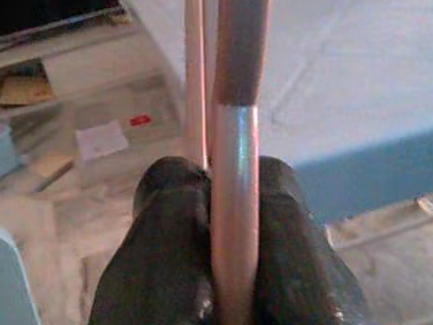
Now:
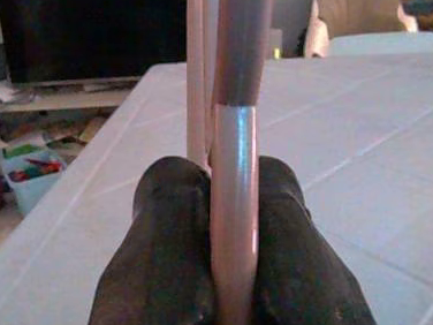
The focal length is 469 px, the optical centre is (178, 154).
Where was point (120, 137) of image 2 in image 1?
[162, 19]
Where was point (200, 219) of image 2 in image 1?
on the gripper
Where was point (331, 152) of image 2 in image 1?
out of view
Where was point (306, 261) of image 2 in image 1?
on the gripper
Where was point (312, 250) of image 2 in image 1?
on the gripper
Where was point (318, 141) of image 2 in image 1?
out of view
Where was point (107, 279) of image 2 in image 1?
on the gripper
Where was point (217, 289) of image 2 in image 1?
on the gripper
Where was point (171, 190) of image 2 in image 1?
on the gripper
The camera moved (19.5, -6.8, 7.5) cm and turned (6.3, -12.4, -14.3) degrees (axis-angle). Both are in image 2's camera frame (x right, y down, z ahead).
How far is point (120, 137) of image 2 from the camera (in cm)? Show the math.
Same point in image 1: (162, 19)
Lens distortion: small
Without the rotation = (162, 19) rotated by (-6.3, 12.4, 14.3) degrees = (290, 83)
Disparity in x = 290 - 120 = 170 px
Pixels from centre = 290 - 178 = 112 px
Depth = (focal length * move right - pixels from centre * move ahead) / disparity = (469 * 19.5 - 112 * 7.5) / 170 = (9145.5 - 840) / 170 = 8305.5 / 170 = 48.9 cm
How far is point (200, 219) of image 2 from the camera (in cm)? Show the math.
Same point in image 1: it moves with the camera, so can't triangulate
Depth by eye ~ 7.1 cm
